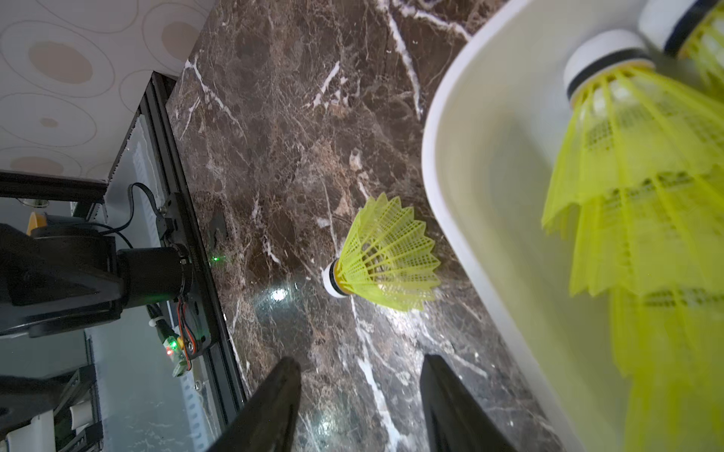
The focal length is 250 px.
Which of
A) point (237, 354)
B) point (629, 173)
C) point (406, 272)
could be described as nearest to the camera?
point (629, 173)

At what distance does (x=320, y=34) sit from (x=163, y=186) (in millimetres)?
324

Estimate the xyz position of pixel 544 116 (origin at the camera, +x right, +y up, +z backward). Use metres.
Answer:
(0.094, 0.052, -0.130)

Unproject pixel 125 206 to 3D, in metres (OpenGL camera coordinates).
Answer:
(-0.426, 0.031, -0.455)

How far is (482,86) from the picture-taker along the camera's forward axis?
4.04 inches

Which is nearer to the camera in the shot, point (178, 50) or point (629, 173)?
point (629, 173)

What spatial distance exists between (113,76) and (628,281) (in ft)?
2.000

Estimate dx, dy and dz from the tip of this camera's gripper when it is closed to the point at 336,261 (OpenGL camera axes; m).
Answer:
(-0.018, 0.026, -0.082)

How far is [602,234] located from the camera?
0.089 meters

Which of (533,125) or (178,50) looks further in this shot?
(178,50)

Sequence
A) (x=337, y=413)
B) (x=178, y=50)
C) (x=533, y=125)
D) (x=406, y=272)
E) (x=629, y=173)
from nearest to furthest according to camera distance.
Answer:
(x=629, y=173)
(x=533, y=125)
(x=406, y=272)
(x=337, y=413)
(x=178, y=50)

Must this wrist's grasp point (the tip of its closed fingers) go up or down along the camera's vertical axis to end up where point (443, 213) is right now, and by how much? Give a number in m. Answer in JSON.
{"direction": "up", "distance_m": 0.055}

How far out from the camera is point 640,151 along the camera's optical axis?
87 mm

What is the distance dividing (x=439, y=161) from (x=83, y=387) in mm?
837

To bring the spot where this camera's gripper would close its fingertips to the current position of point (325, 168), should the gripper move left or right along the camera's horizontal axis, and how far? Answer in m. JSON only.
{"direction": "left", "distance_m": 0.031}

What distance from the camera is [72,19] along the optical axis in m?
0.324

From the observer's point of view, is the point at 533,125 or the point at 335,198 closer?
the point at 533,125

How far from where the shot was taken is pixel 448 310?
0.524 feet

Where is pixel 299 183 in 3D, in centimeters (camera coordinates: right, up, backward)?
(-5.6, 3.5, -23.1)

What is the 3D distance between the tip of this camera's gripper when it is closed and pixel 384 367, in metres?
0.100

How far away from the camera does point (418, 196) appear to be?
0.563ft

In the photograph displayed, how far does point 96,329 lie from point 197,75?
0.569m

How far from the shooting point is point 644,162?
8.5 cm

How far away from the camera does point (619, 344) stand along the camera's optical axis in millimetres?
92

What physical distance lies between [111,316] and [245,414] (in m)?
0.298

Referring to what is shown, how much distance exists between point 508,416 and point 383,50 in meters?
0.235

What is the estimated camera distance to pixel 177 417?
13.38 inches
